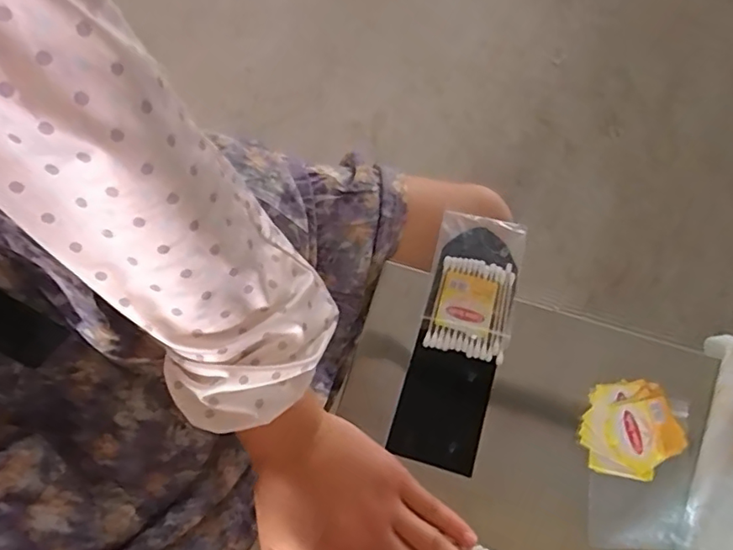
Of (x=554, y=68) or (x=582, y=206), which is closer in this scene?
(x=582, y=206)

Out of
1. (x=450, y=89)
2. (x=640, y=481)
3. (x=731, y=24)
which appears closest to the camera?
(x=640, y=481)

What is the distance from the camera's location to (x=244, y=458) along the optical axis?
1.433ft

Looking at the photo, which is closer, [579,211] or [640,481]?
[640,481]

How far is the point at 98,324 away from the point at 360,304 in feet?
0.602

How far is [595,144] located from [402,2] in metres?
0.528

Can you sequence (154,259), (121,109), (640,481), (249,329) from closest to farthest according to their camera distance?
1. (121,109)
2. (154,259)
3. (249,329)
4. (640,481)

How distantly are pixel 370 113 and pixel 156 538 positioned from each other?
0.860m

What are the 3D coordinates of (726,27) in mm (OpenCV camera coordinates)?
(792, -544, 1215)

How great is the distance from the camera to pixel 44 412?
396mm

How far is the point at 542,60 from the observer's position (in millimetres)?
1126

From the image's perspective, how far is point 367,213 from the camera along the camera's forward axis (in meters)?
0.431

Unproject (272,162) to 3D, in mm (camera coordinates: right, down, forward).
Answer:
(-71, -85, 417)

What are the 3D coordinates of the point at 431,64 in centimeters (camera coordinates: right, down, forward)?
(13.3, -42.9, 112.7)

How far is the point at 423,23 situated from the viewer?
3.849ft

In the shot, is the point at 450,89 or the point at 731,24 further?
the point at 731,24

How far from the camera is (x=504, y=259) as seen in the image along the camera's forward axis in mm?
425

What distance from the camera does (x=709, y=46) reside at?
3.891 ft

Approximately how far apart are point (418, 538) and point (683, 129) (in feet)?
3.444

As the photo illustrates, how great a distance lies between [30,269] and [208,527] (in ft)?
0.739

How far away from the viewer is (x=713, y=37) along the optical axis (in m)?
1.201

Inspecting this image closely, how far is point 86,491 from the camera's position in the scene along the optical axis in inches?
15.54

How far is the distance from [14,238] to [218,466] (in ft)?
0.736
